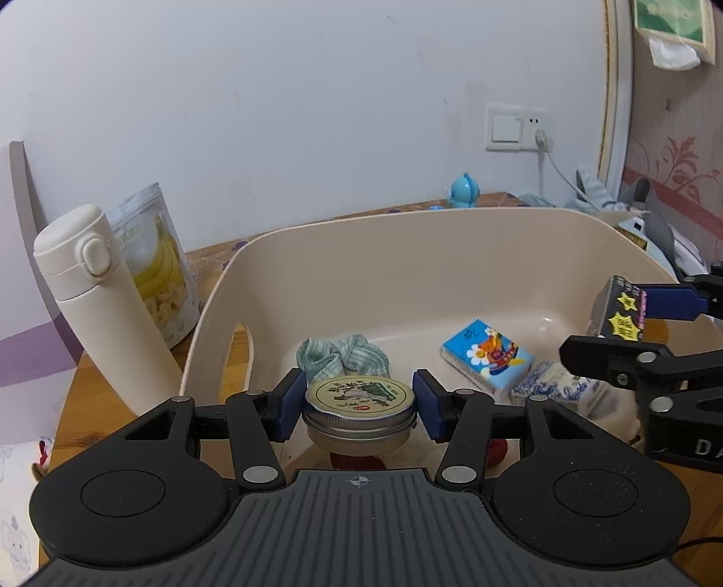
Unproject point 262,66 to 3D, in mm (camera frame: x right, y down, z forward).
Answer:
(-133, -313, 369)

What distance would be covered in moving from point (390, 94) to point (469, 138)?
168mm

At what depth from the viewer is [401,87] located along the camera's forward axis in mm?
443

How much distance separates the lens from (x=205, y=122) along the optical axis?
387mm

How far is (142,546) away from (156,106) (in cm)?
49.8

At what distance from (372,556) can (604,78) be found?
922mm

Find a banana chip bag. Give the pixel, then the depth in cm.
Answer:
[158, 262], 28.8 cm

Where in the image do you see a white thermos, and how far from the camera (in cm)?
[95, 298], 16.8 cm

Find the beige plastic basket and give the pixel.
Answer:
(407,253)

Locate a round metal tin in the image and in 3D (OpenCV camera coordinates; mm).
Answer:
[359, 407], at (0, 42, 123)

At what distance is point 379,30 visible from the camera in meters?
0.381

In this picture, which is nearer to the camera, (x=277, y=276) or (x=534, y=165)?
(x=277, y=276)

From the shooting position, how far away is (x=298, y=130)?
1.441 ft

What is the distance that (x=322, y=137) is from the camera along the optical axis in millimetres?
456

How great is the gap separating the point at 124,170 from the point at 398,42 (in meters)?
0.446

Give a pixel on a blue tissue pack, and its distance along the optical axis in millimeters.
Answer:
[486, 355], 246 millimeters

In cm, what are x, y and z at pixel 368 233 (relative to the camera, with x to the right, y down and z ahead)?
(0.6, -4.5, 24.3)

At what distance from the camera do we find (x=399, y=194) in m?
0.545

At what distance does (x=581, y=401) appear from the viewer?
17.4 cm

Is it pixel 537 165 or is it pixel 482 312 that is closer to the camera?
pixel 482 312

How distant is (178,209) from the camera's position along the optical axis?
441 mm

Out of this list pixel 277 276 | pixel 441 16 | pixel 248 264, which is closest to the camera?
pixel 248 264

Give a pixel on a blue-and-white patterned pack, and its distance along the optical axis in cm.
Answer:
[556, 384], 19.6 cm
